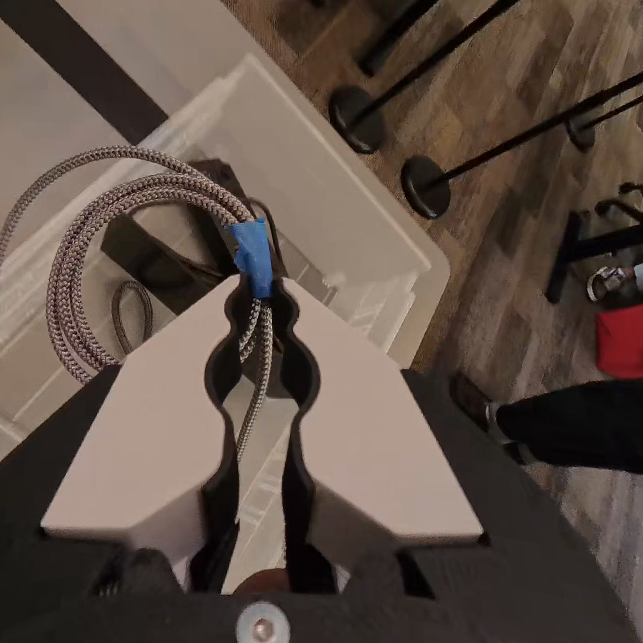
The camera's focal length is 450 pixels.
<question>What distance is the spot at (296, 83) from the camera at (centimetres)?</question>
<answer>Roughly 147.6 cm</answer>
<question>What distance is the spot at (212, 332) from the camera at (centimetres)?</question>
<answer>Roughly 10.2 cm</answer>
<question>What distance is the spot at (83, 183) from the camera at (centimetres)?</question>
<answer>Roughly 31.8 cm</answer>
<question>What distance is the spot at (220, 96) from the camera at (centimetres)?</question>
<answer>Roughly 30.0 cm</answer>
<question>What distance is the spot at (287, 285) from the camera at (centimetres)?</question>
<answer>Roughly 12.6 cm</answer>
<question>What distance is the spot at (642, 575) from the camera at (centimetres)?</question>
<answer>Roughly 223.4 cm</answer>
